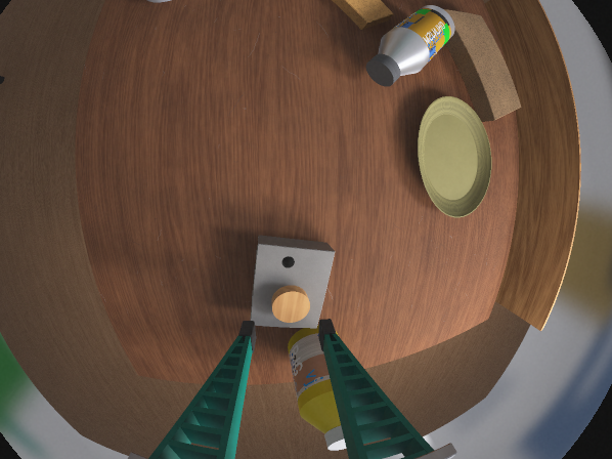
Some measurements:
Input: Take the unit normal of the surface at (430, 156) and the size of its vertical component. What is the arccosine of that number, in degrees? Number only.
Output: 0
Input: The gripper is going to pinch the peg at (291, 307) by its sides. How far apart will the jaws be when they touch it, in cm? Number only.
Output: 3.3
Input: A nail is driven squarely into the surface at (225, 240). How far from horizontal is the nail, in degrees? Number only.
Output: 90
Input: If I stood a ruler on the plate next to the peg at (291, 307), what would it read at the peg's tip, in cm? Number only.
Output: 1.1
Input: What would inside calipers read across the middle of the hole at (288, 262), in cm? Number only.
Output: 1.1
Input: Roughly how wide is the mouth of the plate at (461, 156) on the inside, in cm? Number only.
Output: 14.1
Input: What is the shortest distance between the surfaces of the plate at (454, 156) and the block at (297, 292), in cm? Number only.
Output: 11.6
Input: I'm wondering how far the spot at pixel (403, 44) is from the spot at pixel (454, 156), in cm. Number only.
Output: 14.4
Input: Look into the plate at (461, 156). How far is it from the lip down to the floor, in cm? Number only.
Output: 1.3
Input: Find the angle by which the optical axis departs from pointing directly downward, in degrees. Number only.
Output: 18
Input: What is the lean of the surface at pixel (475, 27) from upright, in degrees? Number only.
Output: 90
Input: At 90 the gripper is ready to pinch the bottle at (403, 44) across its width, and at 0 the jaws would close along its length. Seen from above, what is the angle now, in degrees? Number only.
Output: 47
